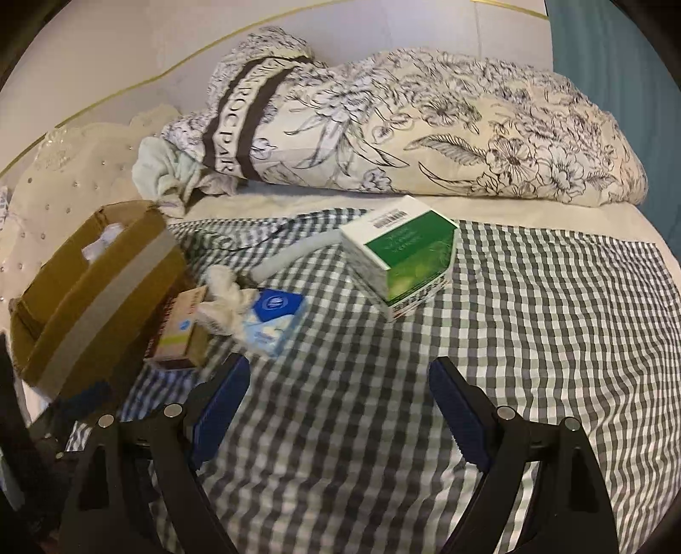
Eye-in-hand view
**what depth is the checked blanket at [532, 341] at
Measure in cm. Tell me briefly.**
In this image, the depth of the checked blanket at [532, 341] is roughly 20.4 centimeters.

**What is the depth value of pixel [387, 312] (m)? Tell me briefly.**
In camera coordinates, pixel [387, 312] has a depth of 0.247 meters.

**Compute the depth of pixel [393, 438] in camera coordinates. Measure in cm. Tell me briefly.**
The camera sees pixel [393, 438] at a depth of 17.5 centimeters.

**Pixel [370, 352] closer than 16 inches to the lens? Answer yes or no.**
Yes

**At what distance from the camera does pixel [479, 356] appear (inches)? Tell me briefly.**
Pixel [479, 356] sits 8.3 inches from the camera.

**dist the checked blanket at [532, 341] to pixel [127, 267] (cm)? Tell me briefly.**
The distance from the checked blanket at [532, 341] to pixel [127, 267] is 43.9 centimeters.

